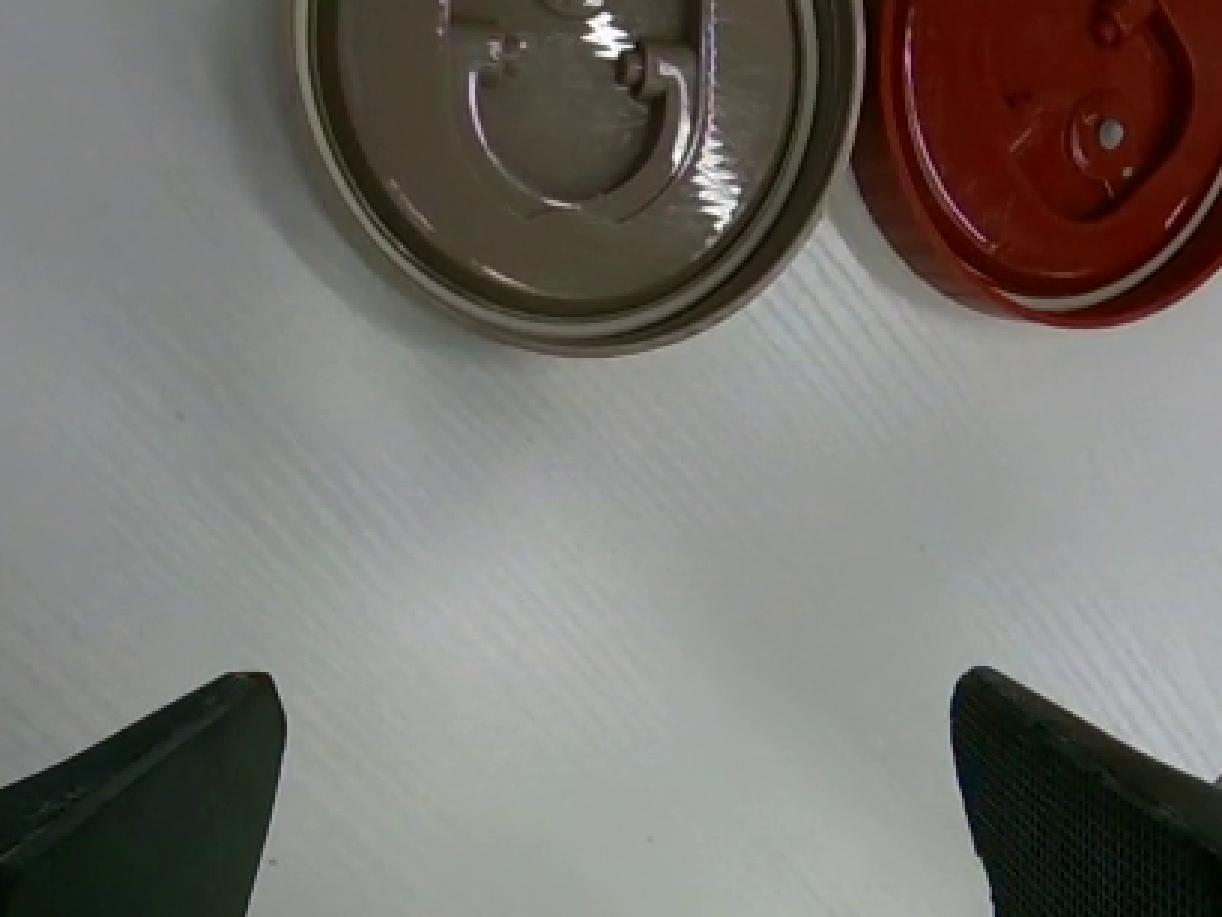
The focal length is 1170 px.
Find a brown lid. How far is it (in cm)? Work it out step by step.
Position in the image: (578, 43)
Edges: (306, 92), (855, 92)
Span in the image = 855 − 306 = 549 px
Physical span ≈ 11.0 cm
Depth = focal length × physical span / span in the image = 1170 × 11.0 / 549 = 23.4 cm
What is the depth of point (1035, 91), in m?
0.26
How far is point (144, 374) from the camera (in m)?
0.22
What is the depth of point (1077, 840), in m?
0.11
